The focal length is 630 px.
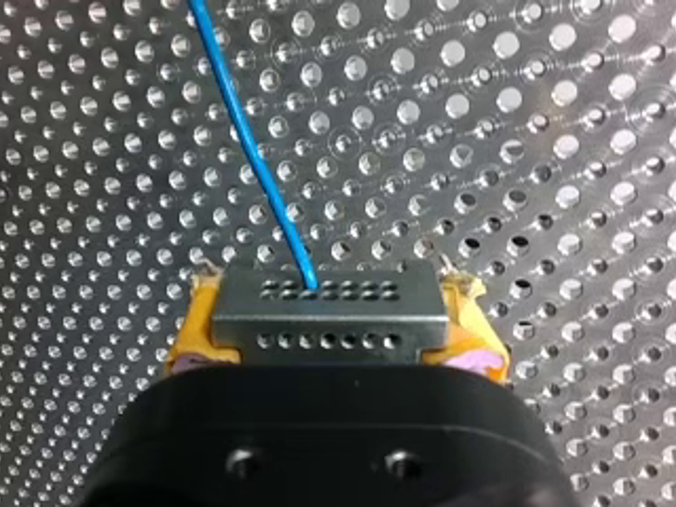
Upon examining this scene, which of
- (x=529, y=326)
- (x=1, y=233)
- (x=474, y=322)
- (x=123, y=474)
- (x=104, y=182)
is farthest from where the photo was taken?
(x=1, y=233)

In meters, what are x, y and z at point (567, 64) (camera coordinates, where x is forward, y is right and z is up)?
(0.236, 0.084, 0.069)

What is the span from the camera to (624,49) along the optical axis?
22.8 cm

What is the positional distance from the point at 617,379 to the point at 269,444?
0.242m

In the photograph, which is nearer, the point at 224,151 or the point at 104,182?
the point at 224,151

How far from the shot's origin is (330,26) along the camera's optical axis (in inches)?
10.18

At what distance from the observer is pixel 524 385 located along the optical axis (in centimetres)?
29.3

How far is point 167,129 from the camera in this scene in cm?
30.4

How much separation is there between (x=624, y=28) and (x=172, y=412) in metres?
0.214

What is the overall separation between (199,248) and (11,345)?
0.567 feet

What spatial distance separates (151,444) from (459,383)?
4.0 centimetres

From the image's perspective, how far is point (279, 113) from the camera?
0.281m

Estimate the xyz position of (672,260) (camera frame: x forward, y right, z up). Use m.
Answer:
(0.251, 0.131, -0.003)

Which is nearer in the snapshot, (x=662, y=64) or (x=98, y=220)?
(x=662, y=64)

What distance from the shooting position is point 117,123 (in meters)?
0.317

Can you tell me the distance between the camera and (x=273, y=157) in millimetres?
290

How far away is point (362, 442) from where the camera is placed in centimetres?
7.5

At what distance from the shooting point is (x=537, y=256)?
26.7 centimetres

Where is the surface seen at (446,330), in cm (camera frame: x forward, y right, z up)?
(11.2, 1.9, -1.4)

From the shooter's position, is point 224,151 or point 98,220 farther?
point 98,220

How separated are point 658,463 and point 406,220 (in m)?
0.157

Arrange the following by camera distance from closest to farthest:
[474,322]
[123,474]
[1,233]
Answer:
[123,474] < [474,322] < [1,233]

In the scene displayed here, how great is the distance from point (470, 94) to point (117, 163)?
7.08 inches
